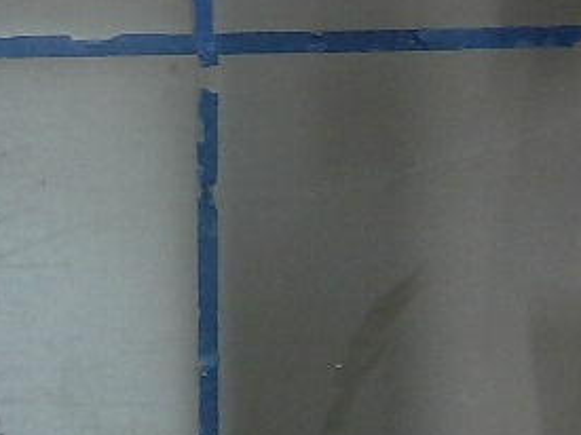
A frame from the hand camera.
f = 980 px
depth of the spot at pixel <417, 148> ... 18.9 inches
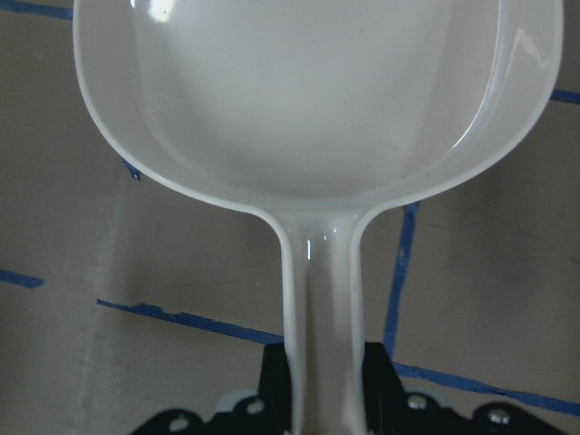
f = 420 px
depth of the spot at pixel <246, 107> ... 8.7 inches
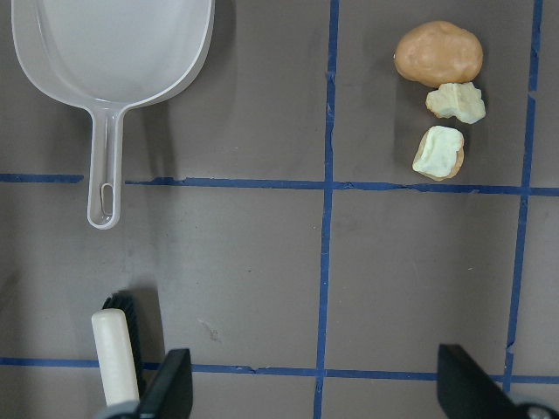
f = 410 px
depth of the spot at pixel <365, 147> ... 19.3 inches
